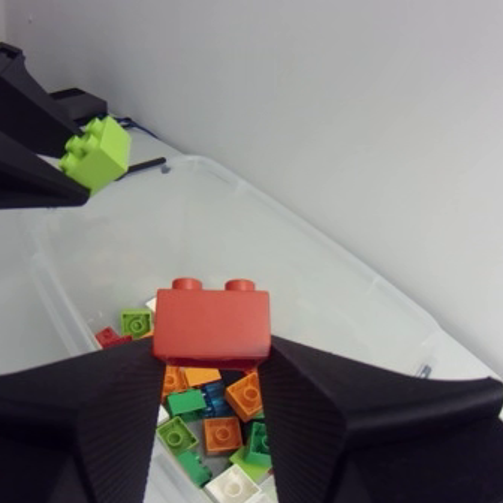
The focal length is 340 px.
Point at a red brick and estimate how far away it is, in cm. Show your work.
Pixel: (211, 318)
Endpoints: (153, 325), (270, 325)
Size in pixels = 270 - 153 = 117 px
Real size ~ 3.1 cm
Distance from the camera = focal length * real size / size in pixels = 340 * 3.1 / 117 = 9.0 cm
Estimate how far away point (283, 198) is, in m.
0.592
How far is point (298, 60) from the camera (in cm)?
45.0
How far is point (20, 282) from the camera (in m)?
0.407
